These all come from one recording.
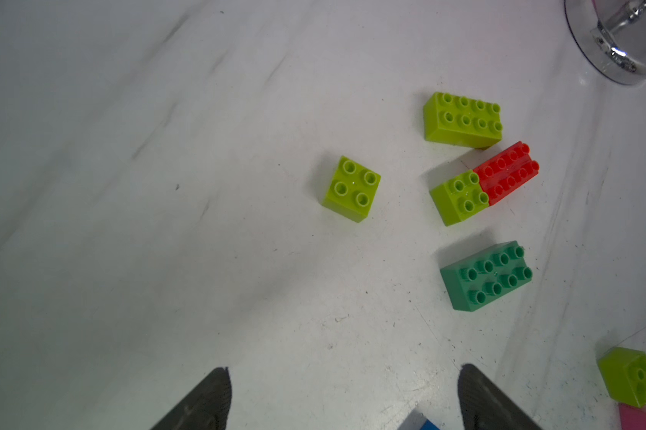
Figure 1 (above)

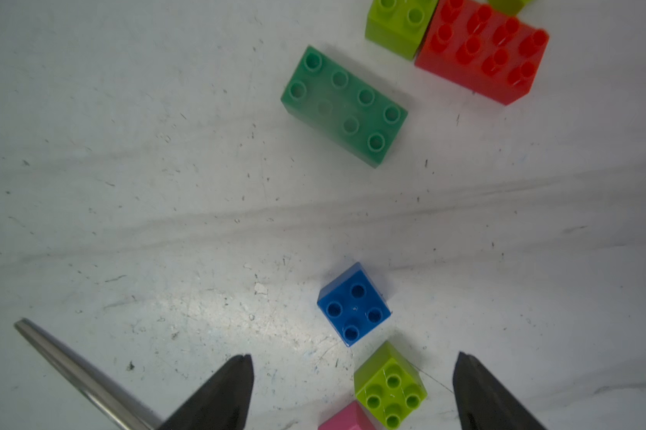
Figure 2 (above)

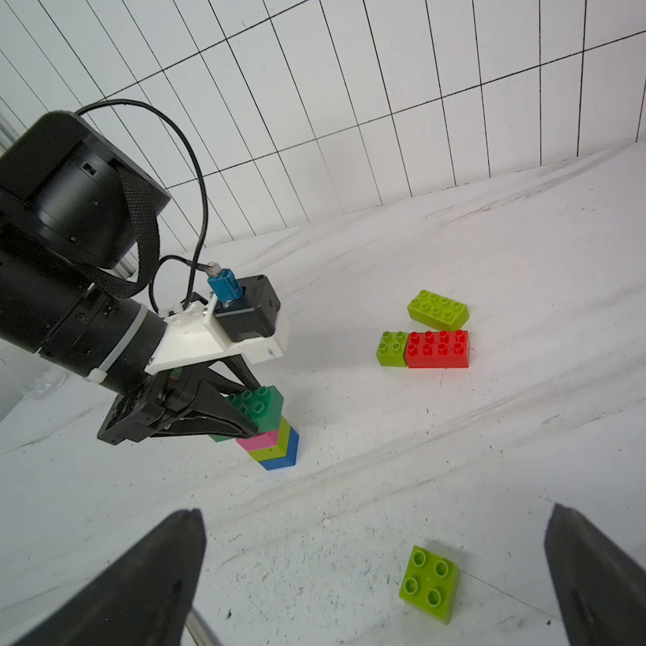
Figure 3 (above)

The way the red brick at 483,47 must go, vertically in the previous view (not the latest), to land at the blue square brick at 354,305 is down.
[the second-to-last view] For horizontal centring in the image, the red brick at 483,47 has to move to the left.
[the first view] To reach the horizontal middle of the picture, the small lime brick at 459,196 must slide left.
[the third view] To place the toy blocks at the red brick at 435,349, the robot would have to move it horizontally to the right in the image.
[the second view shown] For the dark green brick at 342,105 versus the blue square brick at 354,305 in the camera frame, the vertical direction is up.
